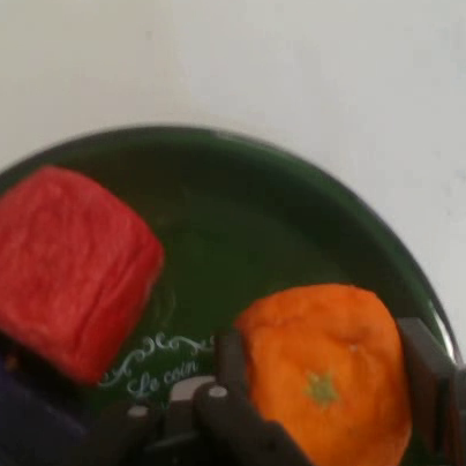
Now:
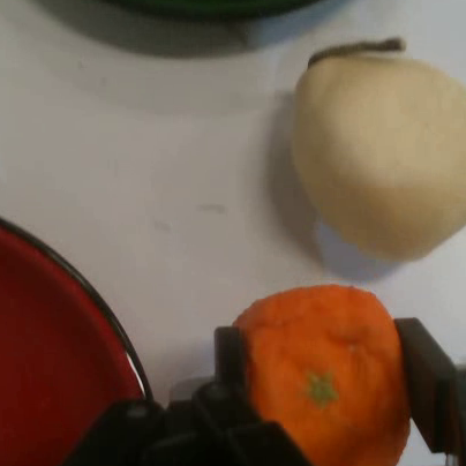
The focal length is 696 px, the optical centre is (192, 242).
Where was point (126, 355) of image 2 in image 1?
out of view
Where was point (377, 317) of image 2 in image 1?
moved
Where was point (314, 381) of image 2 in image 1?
moved
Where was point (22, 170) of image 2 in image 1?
out of view
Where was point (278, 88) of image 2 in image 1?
out of view
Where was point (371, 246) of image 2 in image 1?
out of view
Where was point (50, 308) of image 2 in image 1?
out of view
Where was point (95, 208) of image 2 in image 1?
out of view
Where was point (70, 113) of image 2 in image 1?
out of view
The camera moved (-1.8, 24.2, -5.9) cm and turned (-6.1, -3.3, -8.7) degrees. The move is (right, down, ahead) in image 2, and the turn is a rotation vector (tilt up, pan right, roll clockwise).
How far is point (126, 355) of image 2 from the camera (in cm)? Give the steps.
Same point in image 1: out of view, so can't triangulate
Depth by eye ≈ 26.6 cm
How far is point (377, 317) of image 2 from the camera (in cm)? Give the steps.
Same point in image 1: it moved, so can't triangulate
Depth by eye ≈ 17.3 cm
